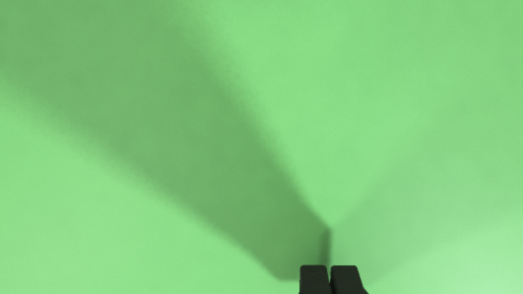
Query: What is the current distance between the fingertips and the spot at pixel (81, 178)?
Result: roughly 0.069 m
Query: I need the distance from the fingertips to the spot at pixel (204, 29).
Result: approx 0.072 m
